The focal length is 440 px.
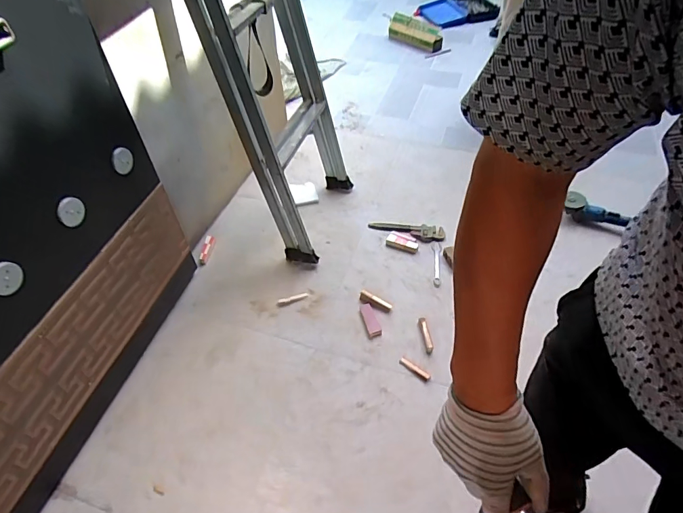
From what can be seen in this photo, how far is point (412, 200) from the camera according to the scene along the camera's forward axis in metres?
1.803

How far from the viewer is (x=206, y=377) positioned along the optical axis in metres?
1.285

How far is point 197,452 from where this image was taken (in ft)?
3.844

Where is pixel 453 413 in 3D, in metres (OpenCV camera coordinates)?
(0.113, 0.158, 0.437)

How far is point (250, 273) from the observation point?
61.69 inches

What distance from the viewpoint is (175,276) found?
142.1 centimetres

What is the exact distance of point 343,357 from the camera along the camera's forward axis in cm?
136.2

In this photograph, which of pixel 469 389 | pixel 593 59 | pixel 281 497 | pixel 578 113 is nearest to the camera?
pixel 593 59

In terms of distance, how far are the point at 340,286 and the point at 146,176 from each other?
2.313 feet

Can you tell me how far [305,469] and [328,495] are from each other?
0.283 ft

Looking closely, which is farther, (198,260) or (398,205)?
(398,205)

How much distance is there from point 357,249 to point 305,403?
621mm

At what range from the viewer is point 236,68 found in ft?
3.696

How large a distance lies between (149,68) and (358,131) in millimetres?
1233

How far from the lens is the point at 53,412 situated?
1.042 m

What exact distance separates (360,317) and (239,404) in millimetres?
471

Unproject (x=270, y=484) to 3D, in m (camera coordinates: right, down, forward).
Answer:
(-0.183, 0.589, 1.124)

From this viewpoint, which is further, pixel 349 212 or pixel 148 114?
pixel 349 212

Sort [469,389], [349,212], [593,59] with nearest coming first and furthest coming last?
[593,59]
[469,389]
[349,212]

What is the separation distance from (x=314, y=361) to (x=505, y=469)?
979 mm

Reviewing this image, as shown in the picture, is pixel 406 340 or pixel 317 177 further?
pixel 317 177

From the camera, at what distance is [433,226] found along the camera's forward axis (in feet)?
5.634

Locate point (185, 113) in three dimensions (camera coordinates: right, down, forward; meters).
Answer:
(-0.495, -0.454, 1.385)
